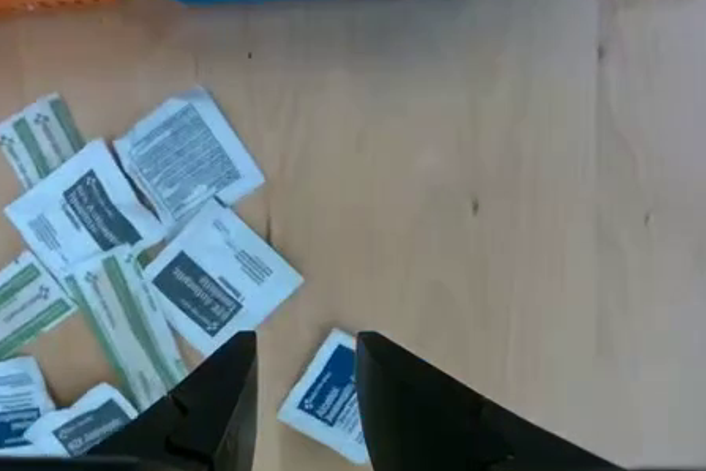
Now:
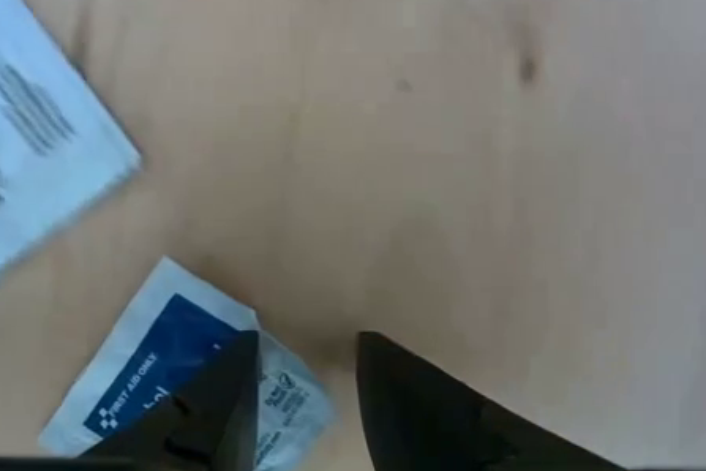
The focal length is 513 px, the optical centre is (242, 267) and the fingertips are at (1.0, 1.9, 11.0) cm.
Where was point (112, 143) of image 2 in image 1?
[290, 274]
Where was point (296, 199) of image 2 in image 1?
[375, 287]
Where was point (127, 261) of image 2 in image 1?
[303, 327]
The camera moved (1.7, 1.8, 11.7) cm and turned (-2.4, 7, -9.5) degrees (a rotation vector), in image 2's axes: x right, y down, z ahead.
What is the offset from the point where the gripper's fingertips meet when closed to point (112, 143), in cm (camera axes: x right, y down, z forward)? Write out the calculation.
Same point in image 1: (290, 274)
Lens distortion: small
Corrected for the turn = (290, 274) rotated by (2.4, -7, 9.5) degrees = (227, 255)
Parallax in x = 227 − 112 = 115 px
Pixels from centre = 227 − 242 = -15 px
Depth = (focal length × move right − pixels from centre × move ahead) ÷ parallax = (513 × 1.7 − (-15) × 11.7) ÷ 115 = (872.1 − (-175.5)) ÷ 115 = 1047.6 ÷ 115 = 9.1 cm
Right of the camera = (x − centre x) × depth ÷ focal length = (112 − 242) × 9.1 ÷ 513 = -2.3 cm
Down from the camera = (y − centre y) × depth ÷ focal length = (143 − 267) × 9.1 ÷ 513 = -2.2 cm
Offset = (right, down, depth) − fingertips = (-2.3, -2.2, 9.1) − (1.0, 1.9, 11.0) = (-3.3, -4.1, -1.9) cm
Is that point where the fingertips would close? no
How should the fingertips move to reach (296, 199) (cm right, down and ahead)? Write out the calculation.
Same point in image 1: (375, 287)
Lens distortion: small
Corrected for the turn = (375, 287) rotated by (2.4, -7, 9.5) degrees = (307, 281)
Parallax in y = 281 − 199 = 82 px
Pixels from centre = 281 − 267 = 14 px
Depth = (focal length × move down − pixels from centre × move ahead) ÷ parallax = (513 × 1.8 − 14 × 11.7) ÷ 82 = (923.4 − 163.8) ÷ 82 = 759.6 ÷ 82 = 9.3 cm
Right of the camera = (x − centre x) × depth ÷ focal length = (296 − 242) × 9.3 ÷ 513 = 1.0 cm
Down from the camera = (y − centre y) × depth ÷ focal length = (199 − 267) × 9.3 ÷ 513 = -1.2 cm
Offset = (right, down, depth) − fingertips = (1.0, -1.2, 9.3) − (1.0, 1.9, 11.0) = (0.0, -3.1, -1.7) cm
Is that point where the fingertips would close? no
